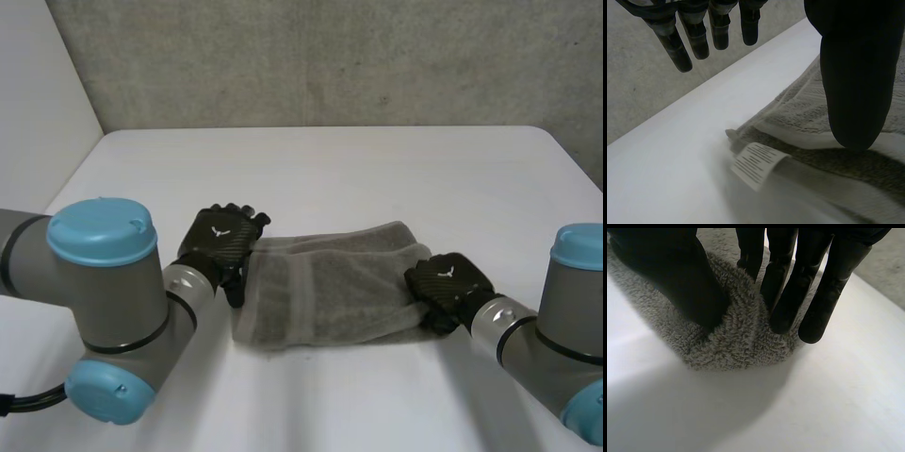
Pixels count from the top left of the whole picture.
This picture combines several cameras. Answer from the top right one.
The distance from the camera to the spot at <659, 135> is 43.3 cm.
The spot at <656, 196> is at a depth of 24.7 cm.
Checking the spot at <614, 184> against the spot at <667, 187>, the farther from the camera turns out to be the spot at <614, 184>.
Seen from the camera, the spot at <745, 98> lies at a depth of 38.1 cm.
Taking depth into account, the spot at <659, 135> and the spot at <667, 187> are 21.5 cm apart.
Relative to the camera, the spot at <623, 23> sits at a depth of 51.9 cm.
